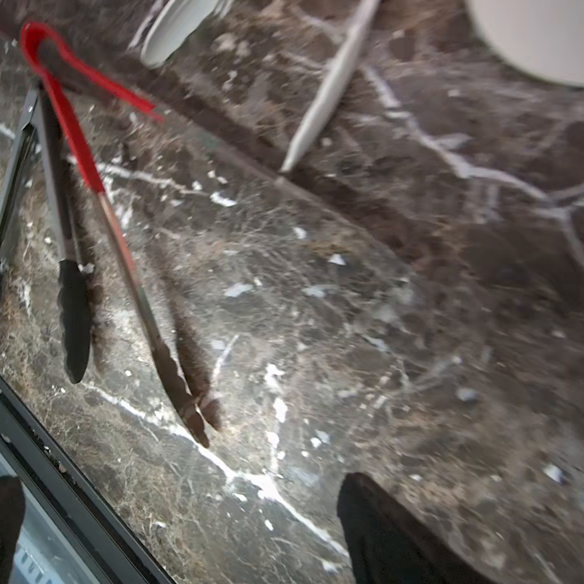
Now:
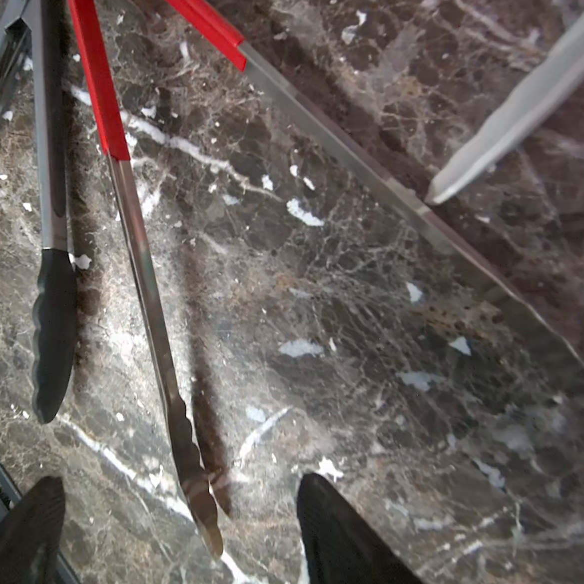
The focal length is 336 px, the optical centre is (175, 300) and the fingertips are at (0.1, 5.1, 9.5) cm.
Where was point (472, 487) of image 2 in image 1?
[368, 357]
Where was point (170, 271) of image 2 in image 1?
[146, 259]
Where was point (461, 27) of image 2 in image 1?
[289, 66]
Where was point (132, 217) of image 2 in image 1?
[110, 225]
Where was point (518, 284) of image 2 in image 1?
[360, 211]
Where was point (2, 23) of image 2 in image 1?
[19, 127]
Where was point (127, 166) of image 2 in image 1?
[104, 195]
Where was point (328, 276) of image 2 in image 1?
[245, 236]
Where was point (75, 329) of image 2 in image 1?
[89, 317]
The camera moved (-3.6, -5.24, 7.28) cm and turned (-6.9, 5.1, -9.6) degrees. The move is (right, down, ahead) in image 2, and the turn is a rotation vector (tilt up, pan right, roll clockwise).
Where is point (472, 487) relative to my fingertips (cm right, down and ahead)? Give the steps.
In image 1: (368, 357)
Lens distortion: small
Without the rotation = (368, 357) rotated by (6.9, -5.1, 9.6) degrees = (319, 342)
Parallax in x = 319 - 472 = -153 px
Pixels from centre = 319 - 175 = 144 px
Depth = (focal length * move right - pixels from centre * move ahead) / parallax = (336 * (-3.6) - 144 * 7.28) / (-153) = (-1209.6 - 1048.32) / (-153) = -2257.92 / (-153) = 14.8 cm
Right of the camera: about 13.1 cm
Down from the camera: about 7.7 cm
From the fingertips = (right, down, depth) - fingertips = (13.1, 7.7, 14.8) - (0.1, 5.1, 9.5) = (13.0, 2.6, 5.3) cm
Between the fingers? no
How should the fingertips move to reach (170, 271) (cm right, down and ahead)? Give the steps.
In image 1: (146, 259)
Lens distortion: small
Without the rotation = (146, 259) rotated by (6.9, -5.1, 9.6) degrees = (126, 210)
Parallax in y = 210 - 271 = -61 px
Pixels from centre = 210 - 300 = -90 px
Depth = (focal length * move down - pixels from centre * move ahead) / parallax = (336 * (-5.24) - (-90) * 7.28) / (-61) = (-1760.64 - (-655.2)) / (-61) = -1105.44 / (-61) = 18.1 cm
Right of the camera: about -0.2 cm
Down from the camera: about -1.4 cm
From the fingertips = (right, down, depth) - fingertips = (-0.2, -1.4, 18.1) - (0.1, 5.1, 9.5) = (-0.3, -6.5, 8.6) cm
Between the fingers? no
